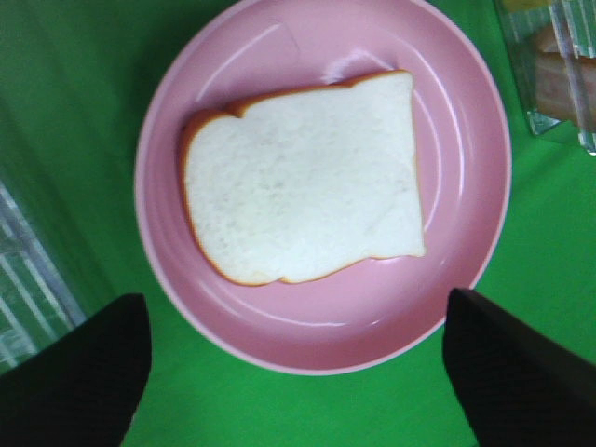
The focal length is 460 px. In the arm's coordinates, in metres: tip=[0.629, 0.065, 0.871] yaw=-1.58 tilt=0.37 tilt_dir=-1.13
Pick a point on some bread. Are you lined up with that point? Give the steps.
Bread: at (299, 177)
Where the gripper would land: (214, 221)
Offset right in the picture ≈ 0.043 m
Offset up in the picture ≈ 0.021 m
Picture right, in the arm's axes = (cos(yaw), sin(yaw)) = (cos(-1.58), sin(-1.58)) = (-0.009, -1.000)
Picture up, in the arm's axes = (-sin(yaw), cos(yaw)) = (1.000, -0.009)
Move = offset right * picture right + offset up * picture up = 0.043 * (-0.009, -1.000) + 0.021 * (1.000, -0.009) = (0.021, -0.043) m
Goal = tip + move = (0.629, 0.065) + (0.021, -0.043) = (0.650, 0.022) m
Distance to move = sqrt(0.021^2 + (-0.043)^2) = 0.048 m
Lined up (within 0.02 m)? 0.048 >= 0.02, so no
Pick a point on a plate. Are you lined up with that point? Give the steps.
Plate: at (346, 321)
Where the gripper would land: (214, 221)
Offset right in the picture ≈ 0.082 m
Offset up in the picture ≈ -0.070 m
Picture right, in the arm's axes = (cos(yaw), sin(yaw)) = (cos(-1.58), sin(-1.58)) = (-0.009, -1.000)
Picture up, in the arm's axes = (-sin(yaw), cos(yaw)) = (1.000, -0.009)
Move = offset right * picture right + offset up * picture up = 0.082 * (-0.009, -1.000) + (-0.070) * (1.000, -0.009) = (-0.071, -0.081) m
Goal = tip + move = (0.629, 0.065) + (-0.071, -0.081) = (0.558, -0.016) m
Distance to move = sqrt((-0.071)^2 + (-0.081)^2) = 0.108 m
Lined up (within 0.02 m)? 0.108 >= 0.02, so no
